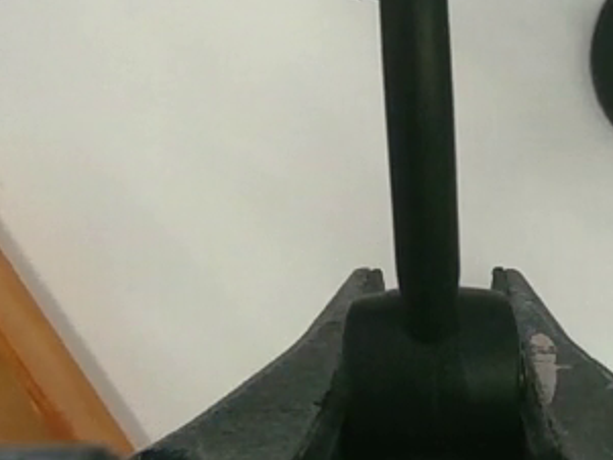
**What distance separates the surface at column 593, row 64 from the camera? I need it in centimeters. Round it.**
38 centimeters

**From where this photo was taken, how far away is the surface at column 49, row 58? I need it in centimeters. Round it.**
45 centimeters

**closer one? the surface at column 206, row 247 / the surface at column 343, row 389**
the surface at column 343, row 389

**Work out how far the surface at column 394, row 328 is from the camera's viewpoint. I need it in centimeters. Round it.**
11 centimeters

